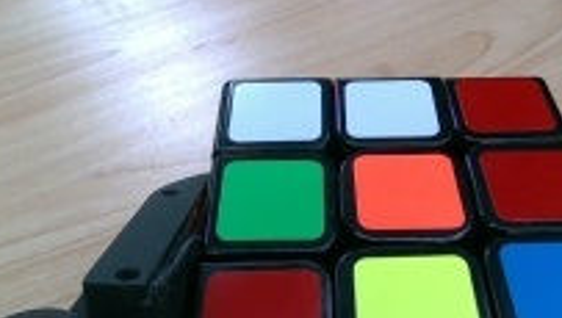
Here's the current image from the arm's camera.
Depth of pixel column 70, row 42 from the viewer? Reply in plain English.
The distance from the camera to pixel column 70, row 42 comes out to 8.9 inches.
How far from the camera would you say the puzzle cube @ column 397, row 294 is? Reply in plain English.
Seen from the camera, the puzzle cube @ column 397, row 294 lies at a depth of 2.7 inches.
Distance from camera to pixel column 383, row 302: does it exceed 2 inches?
Yep.
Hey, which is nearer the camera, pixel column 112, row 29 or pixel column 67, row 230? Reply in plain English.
Pixel column 112, row 29 and pixel column 67, row 230 differ in depth, and the closer of them is pixel column 67, row 230.
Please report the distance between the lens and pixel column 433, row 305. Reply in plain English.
In camera coordinates, pixel column 433, row 305 has a depth of 2.6 inches.
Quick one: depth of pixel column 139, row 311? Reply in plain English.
From the lens, pixel column 139, row 311 is about 2.6 inches away.
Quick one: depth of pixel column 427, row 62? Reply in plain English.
The depth of pixel column 427, row 62 is 8.0 inches.
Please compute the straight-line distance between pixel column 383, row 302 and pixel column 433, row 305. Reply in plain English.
The distance from pixel column 383, row 302 to pixel column 433, row 305 is 0.2 inches.
